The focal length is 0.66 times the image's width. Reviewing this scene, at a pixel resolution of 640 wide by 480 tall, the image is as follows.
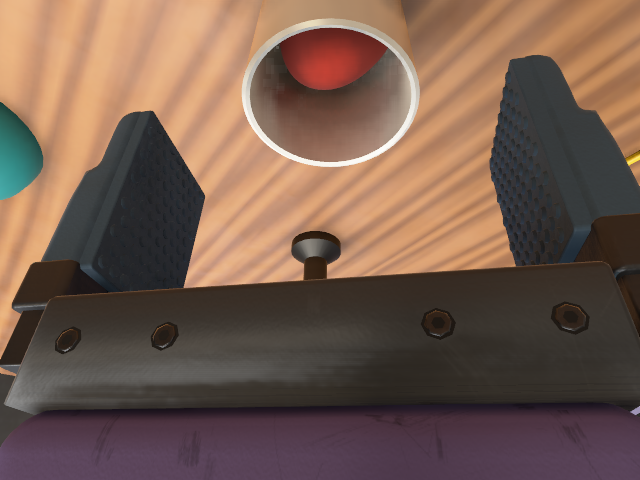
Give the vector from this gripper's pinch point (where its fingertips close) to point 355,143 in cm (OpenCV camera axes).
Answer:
(1.3, -1.4, 6.7)

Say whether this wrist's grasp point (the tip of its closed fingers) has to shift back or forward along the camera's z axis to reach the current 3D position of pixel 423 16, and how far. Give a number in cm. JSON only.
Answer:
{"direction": "forward", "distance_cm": 8.4}

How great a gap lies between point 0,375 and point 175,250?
6.898 feet

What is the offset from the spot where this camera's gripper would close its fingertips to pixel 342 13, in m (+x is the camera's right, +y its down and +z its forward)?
(0.004, -0.044, 0.012)

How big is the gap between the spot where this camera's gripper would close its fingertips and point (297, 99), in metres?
0.090

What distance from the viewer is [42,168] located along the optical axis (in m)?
0.309

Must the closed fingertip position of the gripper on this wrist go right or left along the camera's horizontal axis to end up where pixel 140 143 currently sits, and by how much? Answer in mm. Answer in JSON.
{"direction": "left", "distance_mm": 50}

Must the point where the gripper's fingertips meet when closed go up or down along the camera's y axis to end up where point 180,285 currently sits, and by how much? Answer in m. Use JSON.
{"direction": "down", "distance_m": 0.044}

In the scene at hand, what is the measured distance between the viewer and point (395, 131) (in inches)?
7.03

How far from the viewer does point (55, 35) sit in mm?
225

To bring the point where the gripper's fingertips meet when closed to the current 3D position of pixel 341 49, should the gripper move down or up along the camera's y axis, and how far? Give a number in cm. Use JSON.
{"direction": "up", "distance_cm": 4.5}

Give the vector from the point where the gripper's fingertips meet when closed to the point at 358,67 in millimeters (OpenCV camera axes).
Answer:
(13, -42, 51)

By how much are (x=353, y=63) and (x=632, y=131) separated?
0.671 feet

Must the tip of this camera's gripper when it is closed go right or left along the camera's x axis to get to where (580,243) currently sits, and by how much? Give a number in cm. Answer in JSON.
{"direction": "right", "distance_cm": 4.5}

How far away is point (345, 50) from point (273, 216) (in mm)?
194

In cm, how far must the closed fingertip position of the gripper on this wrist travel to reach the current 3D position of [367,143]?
6.7

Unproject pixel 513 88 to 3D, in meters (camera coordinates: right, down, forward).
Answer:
(0.047, -0.037, 0.103)

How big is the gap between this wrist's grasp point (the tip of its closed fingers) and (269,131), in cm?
6.3

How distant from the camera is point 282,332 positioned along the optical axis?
0.066 m

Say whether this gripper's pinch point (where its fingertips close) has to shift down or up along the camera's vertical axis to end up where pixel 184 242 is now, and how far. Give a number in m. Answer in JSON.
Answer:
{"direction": "down", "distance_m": 0.031}
